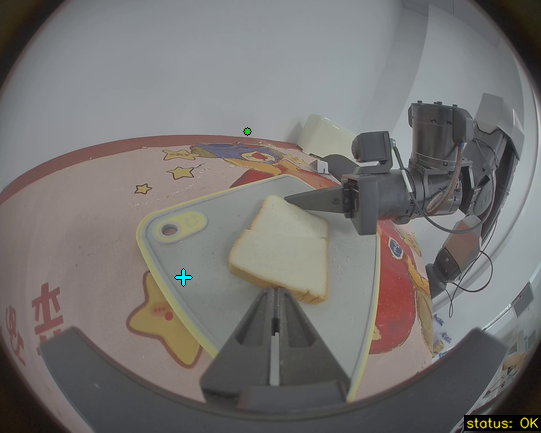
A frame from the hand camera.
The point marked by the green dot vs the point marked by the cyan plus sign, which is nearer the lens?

The point marked by the cyan plus sign.

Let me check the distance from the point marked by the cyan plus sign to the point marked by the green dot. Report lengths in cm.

49.2 centimetres.

